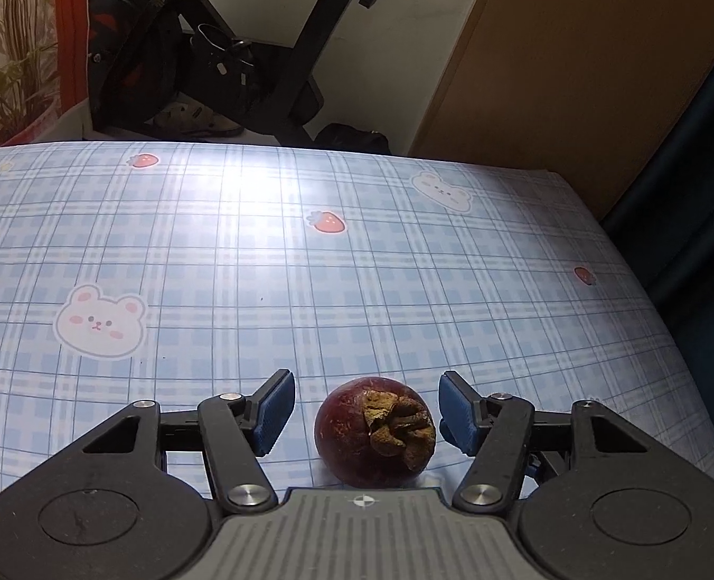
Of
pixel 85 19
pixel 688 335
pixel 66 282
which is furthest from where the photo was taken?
pixel 85 19

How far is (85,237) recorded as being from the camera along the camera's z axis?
0.747 feet

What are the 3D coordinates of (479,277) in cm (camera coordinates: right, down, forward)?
(9.5, -1.0, 29.8)

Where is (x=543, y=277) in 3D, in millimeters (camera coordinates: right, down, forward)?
(162, -11, 320)

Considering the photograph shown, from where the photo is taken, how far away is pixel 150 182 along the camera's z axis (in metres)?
0.272

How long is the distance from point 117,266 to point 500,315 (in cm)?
26.9

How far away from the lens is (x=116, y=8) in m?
0.623

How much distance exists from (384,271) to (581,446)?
8.42 inches

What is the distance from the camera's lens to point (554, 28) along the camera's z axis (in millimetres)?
336

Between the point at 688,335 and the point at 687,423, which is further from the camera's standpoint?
the point at 688,335

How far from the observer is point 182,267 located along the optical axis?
0.774 feet

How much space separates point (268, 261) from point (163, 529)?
21.8 cm

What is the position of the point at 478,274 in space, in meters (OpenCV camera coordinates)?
(0.095, -0.012, 0.300)

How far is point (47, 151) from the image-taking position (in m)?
0.266

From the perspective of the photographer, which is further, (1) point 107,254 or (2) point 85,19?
(2) point 85,19

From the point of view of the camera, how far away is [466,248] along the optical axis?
31.5 cm

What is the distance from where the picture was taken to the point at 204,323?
0.218m

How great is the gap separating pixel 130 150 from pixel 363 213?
0.215 m

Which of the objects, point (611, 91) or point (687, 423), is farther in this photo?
point (611, 91)

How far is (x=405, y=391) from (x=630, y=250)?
474 millimetres

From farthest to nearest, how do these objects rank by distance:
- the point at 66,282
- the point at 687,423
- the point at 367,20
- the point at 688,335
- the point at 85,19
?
the point at 367,20 > the point at 85,19 > the point at 688,335 > the point at 687,423 > the point at 66,282

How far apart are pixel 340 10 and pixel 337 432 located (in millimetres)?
751

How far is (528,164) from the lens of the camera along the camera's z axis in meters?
0.473
